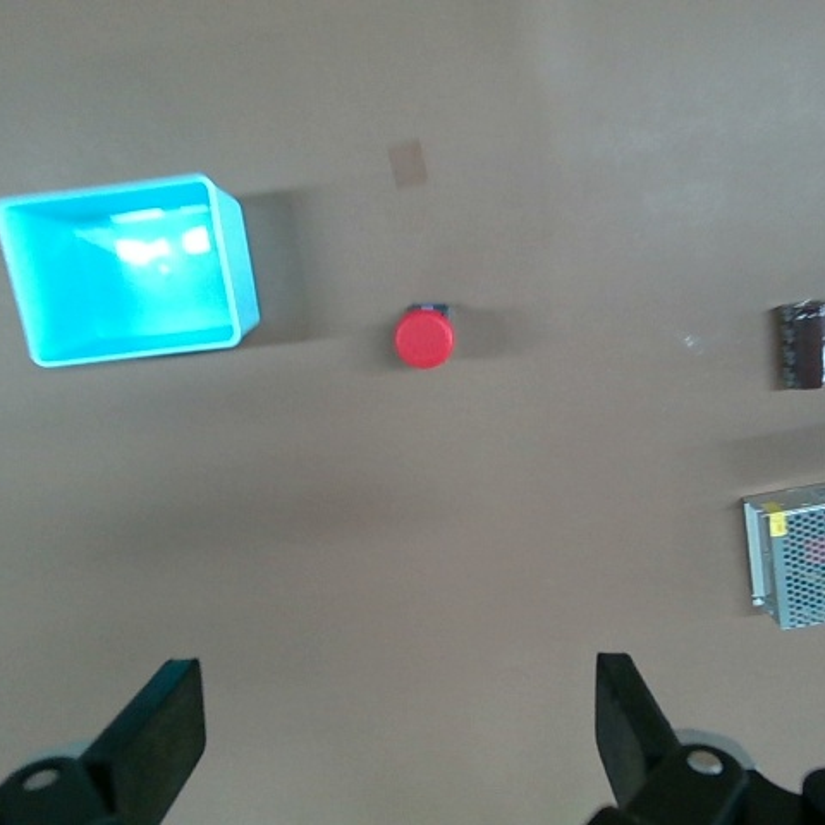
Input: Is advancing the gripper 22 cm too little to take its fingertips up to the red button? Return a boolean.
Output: True
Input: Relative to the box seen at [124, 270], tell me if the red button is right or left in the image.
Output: Right
